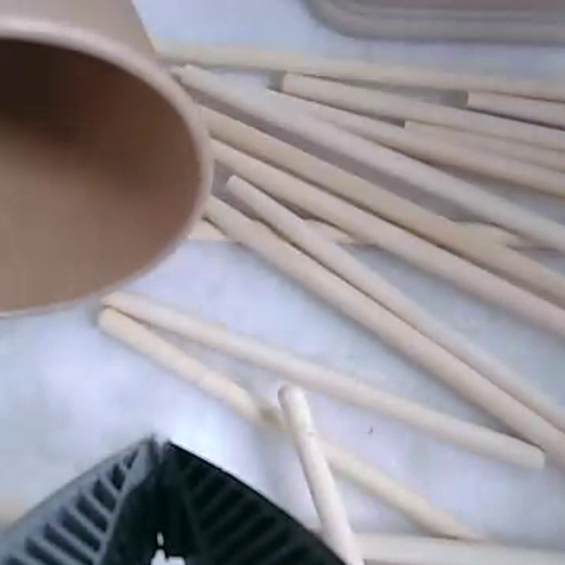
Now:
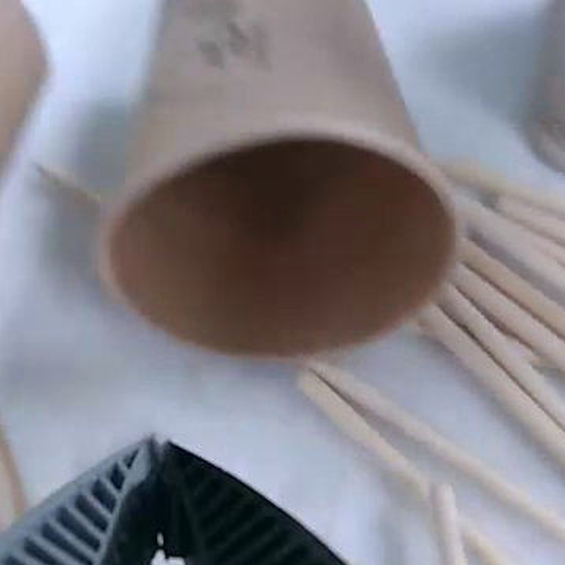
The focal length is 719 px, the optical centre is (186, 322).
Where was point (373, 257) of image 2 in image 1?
[138, 169]
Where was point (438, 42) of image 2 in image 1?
out of view
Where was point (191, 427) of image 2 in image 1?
out of view
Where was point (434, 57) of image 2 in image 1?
out of view
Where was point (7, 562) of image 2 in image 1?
on the gripper
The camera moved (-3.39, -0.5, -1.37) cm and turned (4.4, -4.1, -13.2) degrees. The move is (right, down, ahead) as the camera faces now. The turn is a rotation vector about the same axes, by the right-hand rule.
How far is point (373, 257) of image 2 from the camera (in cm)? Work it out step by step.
Same point in image 1: (138, 169)
Lens distortion: small
Corrected for the turn = (138, 169) rotated by (-4.4, 4.1, 13.2) degrees = (219, 225)
Shift in x = 219 - 373 = -154 px
Pixels from centre = 219 - 186 = 33 px
Depth = (focal length * move right - pixels from centre * move ahead) / shift = (719 * (-3.39) - 33 * (-1.37)) / (-154) = (-2437.41 - (-45.21)) / (-154) = -2392.2 / (-154) = 15.5 cm
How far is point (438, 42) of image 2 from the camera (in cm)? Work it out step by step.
Same point in image 1: out of view, so can't triangulate
Depth by eye ~ 20.0 cm
